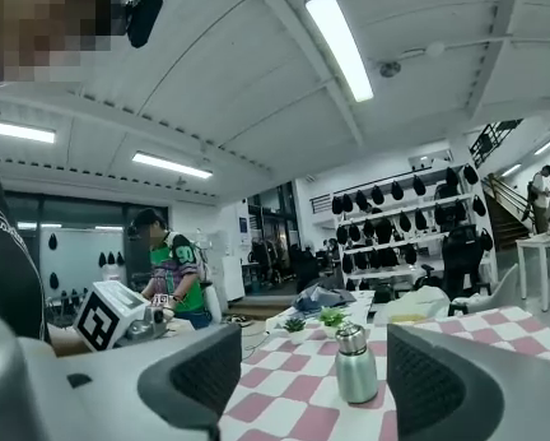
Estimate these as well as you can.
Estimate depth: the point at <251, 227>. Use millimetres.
5587 mm.
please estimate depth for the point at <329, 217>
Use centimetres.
631 cm.
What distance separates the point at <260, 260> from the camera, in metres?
5.69 m.
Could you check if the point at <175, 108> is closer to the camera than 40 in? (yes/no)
No.
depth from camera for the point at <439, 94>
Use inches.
71 in.
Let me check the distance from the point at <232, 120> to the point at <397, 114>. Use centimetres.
238 cm.
